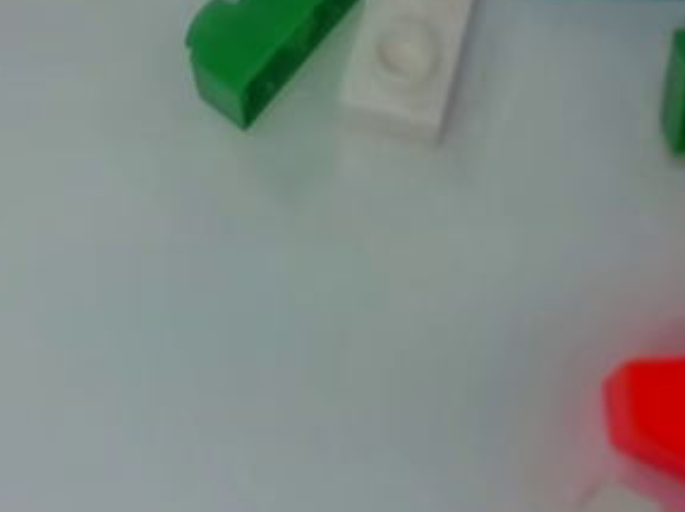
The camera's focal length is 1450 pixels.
Query: What distance separates the point at (101, 508) from the camera (cm)?
Result: The point at (101, 508) is at a depth of 20.5 cm.
Query: What's the camera's distance to the point at (427, 264) (cm)?
Result: From the viewpoint of this photo, the point at (427, 264) is 21.5 cm away.
Query: Please report the distance between the lens and the point at (22, 477). (in cm)
Result: As far as I can tell, the point at (22, 477) is 20.6 cm from the camera.
Query: does the camera sit more than 50 cm from the point at (120, 111)
(Y/N)
Result: N.
Query: Say whether the point at (360, 482) is located less than 40 cm from the camera that shot this. (Y/N)
Result: Y.
Query: Let me know the depth of the point at (645, 312). (in cm)
Result: The point at (645, 312) sits 21.3 cm from the camera.
Query: Is the point at (322, 290) nearer than 10 cm to the camera or not? (Y/N)
Result: N.
